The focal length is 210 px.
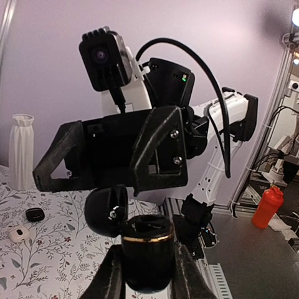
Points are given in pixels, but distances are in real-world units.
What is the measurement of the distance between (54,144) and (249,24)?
30.08 inches

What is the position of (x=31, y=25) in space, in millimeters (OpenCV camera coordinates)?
(-411, -434, 578)

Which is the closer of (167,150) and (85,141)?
(167,150)

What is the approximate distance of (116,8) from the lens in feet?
1.916

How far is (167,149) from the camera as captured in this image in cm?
16.8

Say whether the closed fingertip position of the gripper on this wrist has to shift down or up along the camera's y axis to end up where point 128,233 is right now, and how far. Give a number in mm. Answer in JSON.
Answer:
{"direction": "up", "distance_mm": 20}

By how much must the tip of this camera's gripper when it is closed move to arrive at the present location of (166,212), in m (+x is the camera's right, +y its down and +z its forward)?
(0.061, 0.179, 0.654)

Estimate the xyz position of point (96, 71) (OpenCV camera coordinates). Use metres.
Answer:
(-0.045, -0.066, 0.168)

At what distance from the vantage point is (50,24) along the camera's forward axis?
584 mm

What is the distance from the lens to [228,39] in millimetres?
629

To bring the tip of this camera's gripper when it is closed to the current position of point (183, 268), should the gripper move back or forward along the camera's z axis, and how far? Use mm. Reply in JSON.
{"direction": "back", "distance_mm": 20}

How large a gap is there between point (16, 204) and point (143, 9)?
2.392 ft

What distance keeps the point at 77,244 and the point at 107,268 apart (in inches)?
19.16

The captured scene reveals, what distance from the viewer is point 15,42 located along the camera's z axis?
592 mm

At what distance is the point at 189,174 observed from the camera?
2.625ft

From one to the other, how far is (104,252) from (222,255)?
1.157 feet

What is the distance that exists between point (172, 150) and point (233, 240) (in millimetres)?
630

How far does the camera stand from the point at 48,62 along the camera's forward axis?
630 millimetres

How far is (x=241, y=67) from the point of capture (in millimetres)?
662

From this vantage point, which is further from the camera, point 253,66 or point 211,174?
point 253,66

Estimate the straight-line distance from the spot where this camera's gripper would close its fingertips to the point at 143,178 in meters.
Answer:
0.042

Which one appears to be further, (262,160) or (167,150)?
(262,160)

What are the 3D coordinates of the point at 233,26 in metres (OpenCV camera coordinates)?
(0.291, -0.424, 0.612)

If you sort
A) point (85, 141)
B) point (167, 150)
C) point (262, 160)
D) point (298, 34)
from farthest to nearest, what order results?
point (262, 160), point (298, 34), point (85, 141), point (167, 150)

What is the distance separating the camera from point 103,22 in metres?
0.597

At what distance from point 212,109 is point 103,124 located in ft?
0.793

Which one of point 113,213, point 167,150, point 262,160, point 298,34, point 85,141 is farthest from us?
point 262,160
